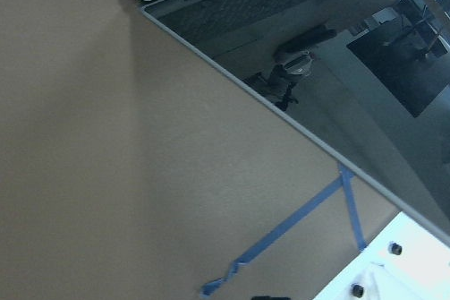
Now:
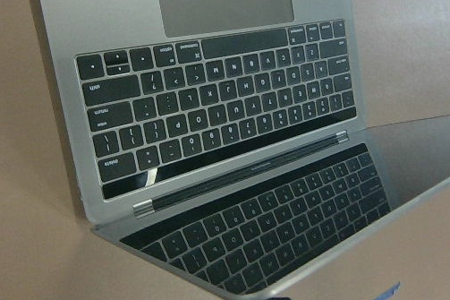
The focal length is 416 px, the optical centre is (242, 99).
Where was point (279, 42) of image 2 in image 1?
out of view
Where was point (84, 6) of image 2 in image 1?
out of view
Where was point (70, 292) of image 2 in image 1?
[132, 88]
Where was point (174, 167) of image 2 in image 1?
out of view
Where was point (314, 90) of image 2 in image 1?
out of view
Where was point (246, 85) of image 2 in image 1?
out of view
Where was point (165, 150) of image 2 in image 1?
out of view
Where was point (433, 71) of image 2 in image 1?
out of view
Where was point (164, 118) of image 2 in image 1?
out of view
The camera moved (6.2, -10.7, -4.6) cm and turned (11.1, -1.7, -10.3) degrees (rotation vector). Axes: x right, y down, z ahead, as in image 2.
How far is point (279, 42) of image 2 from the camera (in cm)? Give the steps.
In image 1: out of view, so can't triangulate
Depth by eye ≈ 39.0 cm
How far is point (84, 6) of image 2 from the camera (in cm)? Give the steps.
In image 1: out of view, so can't triangulate
Depth by eye ≈ 29.0 cm
